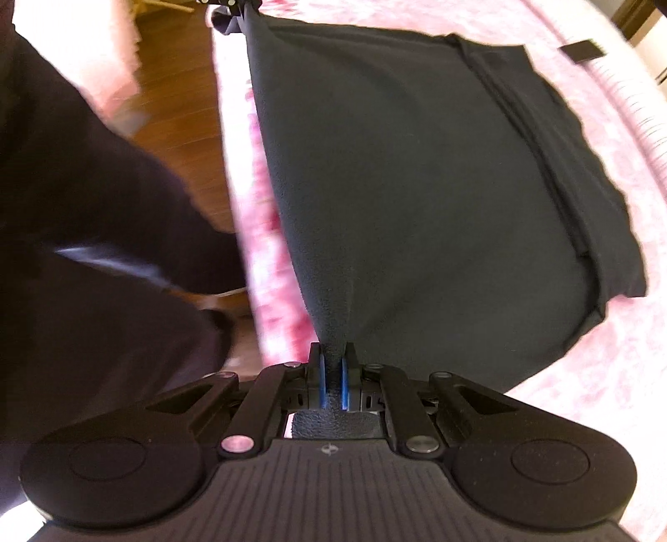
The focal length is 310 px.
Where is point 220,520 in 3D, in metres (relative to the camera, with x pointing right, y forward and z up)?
(-0.017, 0.036, -0.035)

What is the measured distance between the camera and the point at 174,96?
1.084m

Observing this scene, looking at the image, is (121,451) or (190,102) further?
(190,102)

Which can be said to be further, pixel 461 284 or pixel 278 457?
pixel 461 284

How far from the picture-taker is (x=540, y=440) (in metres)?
0.050

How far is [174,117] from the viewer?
106.0cm

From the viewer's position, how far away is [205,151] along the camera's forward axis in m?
1.036

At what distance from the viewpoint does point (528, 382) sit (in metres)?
0.254

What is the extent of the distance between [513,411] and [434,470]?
0.106 feet

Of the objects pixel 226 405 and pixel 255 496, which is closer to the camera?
pixel 255 496

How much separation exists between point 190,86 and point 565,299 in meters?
1.535

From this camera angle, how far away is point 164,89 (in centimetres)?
108.9

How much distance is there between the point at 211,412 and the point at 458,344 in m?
0.217

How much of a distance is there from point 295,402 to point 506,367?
231 mm

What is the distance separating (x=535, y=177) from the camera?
273mm

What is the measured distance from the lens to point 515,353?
0.248 m

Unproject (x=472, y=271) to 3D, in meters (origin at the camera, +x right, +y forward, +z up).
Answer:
(0.120, 0.247, 0.015)

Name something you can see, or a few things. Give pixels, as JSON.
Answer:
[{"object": "dark charcoal soft knit garment", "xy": [417, 188]}]
